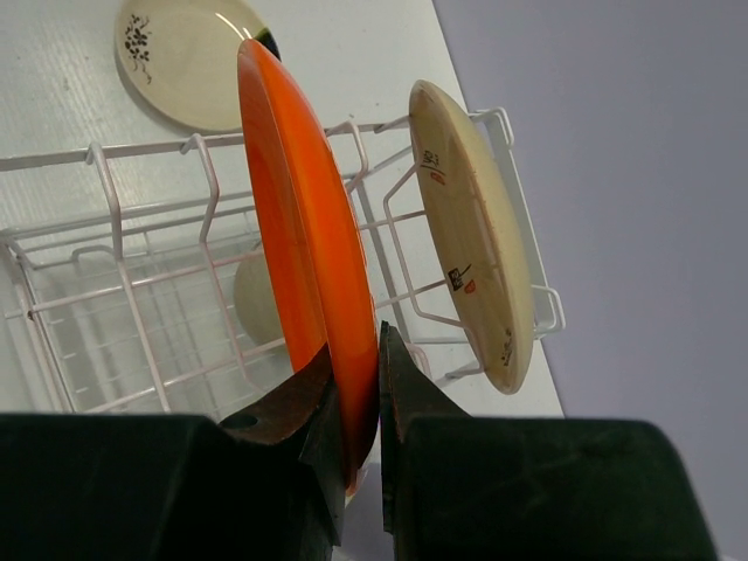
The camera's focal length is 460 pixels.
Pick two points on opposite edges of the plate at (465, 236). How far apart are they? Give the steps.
Physical span ≈ 12.9 cm
Edge pixels: (433, 84), (519, 387)
Span in pixels = √((519 − 433)² + (387 − 84)²) = 315 px
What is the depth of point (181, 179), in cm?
42.9
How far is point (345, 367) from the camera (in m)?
0.101
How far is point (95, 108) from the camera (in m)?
0.398
